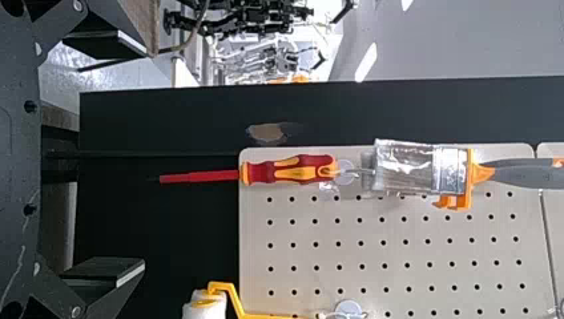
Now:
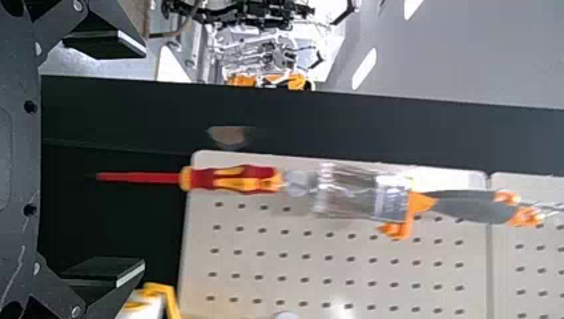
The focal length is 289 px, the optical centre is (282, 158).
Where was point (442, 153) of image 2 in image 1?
[481, 130]
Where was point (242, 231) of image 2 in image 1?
[294, 224]
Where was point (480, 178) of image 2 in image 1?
[529, 149]
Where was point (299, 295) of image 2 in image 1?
[359, 282]
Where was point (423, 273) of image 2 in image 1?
[480, 249]
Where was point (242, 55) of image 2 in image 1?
[245, 62]
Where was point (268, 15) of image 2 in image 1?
[267, 20]
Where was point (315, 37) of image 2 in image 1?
[315, 38]
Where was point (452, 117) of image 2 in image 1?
[488, 93]
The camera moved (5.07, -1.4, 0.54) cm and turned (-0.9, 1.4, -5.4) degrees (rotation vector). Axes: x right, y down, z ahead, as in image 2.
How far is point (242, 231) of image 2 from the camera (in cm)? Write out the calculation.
Match in image 1: (294, 224)
Lens distortion: small
Without the rotation = (294, 224) rotated by (0.9, -1.4, 5.4) degrees = (281, 220)
Disparity in x = 281 - 242 = 39 px
Pixels from centre = 281 - 282 = -1 px
Depth = (focal length * move right - pixels from centre * move ahead) / disparity = (289 * 5.07 - (-1) * 0.54) / 39 = (1465.23 - (-0.54)) / 39 = 1465.77 / 39 = 37.6 cm
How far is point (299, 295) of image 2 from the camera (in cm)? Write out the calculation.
Match in image 1: (359, 282)
Lens distortion: small
Without the rotation = (359, 282) rotated by (0.9, -1.4, 5.4) degrees = (339, 282)
Disparity in x = 339 - 299 = 40 px
Pixels from centre = 339 - 282 = 57 px
Depth = (focal length * move right - pixels from centre * move ahead) / disparity = (289 * 5.07 - 57 * 0.54) / 40 = (1465.23 - 30.78) / 40 = 1434.45 / 40 = 35.9 cm
